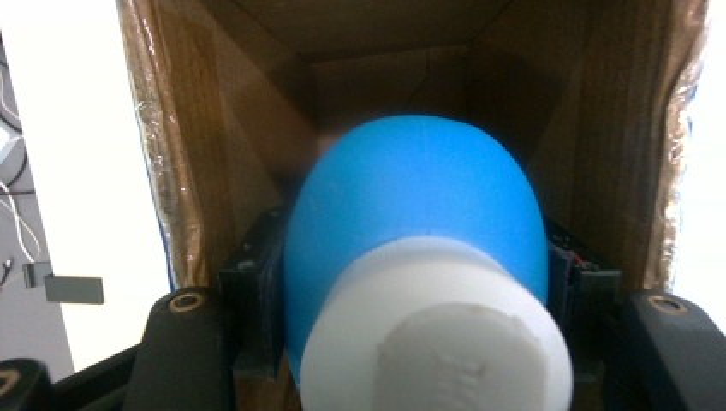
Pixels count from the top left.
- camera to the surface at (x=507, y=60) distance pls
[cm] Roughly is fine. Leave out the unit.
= 14
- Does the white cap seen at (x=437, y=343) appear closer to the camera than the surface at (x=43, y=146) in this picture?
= Yes.
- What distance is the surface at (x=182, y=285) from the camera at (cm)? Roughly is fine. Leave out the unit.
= 7
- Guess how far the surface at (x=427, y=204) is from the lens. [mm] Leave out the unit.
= 69
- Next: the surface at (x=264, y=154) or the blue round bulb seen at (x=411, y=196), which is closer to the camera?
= blue round bulb seen at (x=411, y=196)
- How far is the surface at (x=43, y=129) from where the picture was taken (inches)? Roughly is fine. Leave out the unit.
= 10
